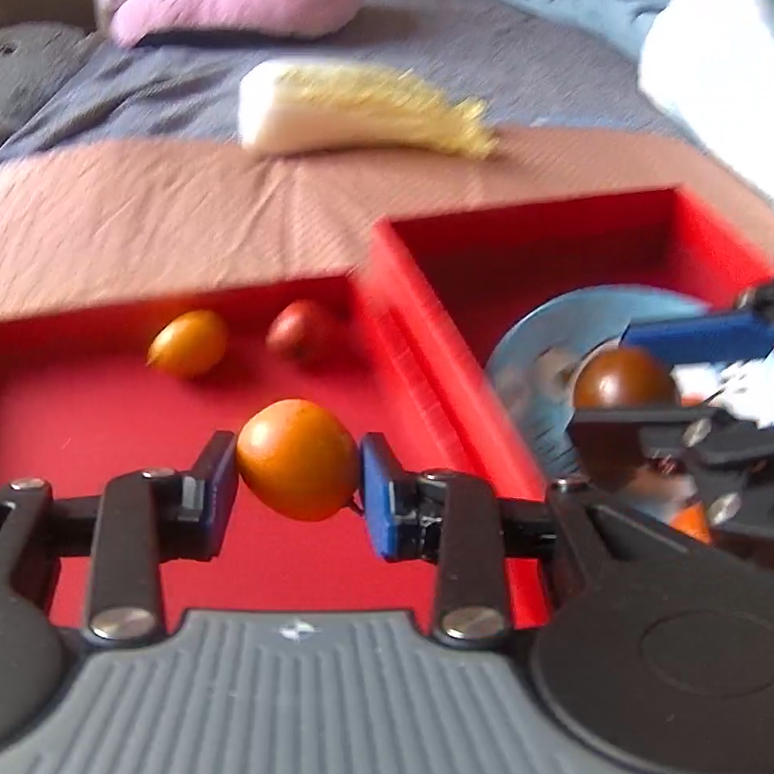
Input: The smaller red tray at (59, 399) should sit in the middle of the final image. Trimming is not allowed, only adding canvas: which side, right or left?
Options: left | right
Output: left
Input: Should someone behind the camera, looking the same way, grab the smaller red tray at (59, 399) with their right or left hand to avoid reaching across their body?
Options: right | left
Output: left
